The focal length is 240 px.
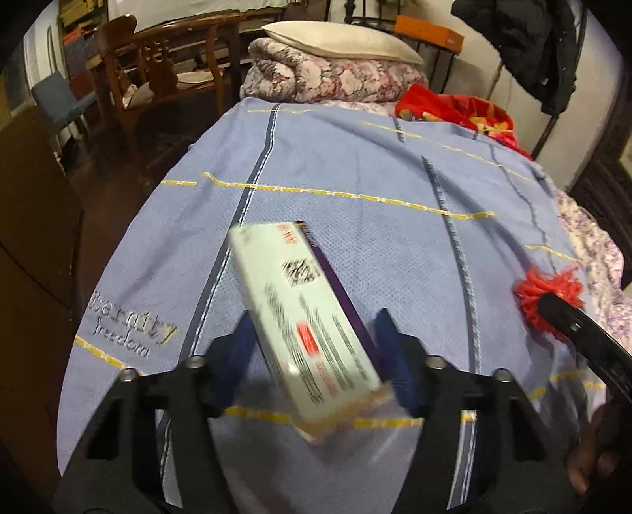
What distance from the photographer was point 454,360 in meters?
0.115

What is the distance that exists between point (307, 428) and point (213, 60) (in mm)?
945

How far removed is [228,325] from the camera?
122mm

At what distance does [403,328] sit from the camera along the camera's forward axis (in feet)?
0.415

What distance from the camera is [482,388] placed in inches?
2.39

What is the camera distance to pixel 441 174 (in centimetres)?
20.0

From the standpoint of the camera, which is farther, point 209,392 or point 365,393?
point 365,393

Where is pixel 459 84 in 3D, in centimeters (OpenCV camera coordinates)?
(84.2, -100.7, 100.3)

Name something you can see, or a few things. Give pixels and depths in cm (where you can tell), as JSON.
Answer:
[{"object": "wad", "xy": [531, 296]}, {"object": "white box", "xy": [304, 320], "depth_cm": 10.3}, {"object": "blue blanket", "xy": [356, 166], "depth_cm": 20.9}]

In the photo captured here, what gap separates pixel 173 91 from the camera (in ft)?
1.946

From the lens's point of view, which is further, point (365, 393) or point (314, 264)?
point (314, 264)

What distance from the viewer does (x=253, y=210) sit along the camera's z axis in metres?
0.171

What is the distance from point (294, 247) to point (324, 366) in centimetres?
6.3

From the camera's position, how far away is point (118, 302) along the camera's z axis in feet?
0.393

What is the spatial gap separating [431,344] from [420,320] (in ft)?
0.053

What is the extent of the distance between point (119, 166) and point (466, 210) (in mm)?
1638

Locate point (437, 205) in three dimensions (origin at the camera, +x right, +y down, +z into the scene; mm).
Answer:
(103, -42, 189)

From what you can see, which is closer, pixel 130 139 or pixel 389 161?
pixel 389 161
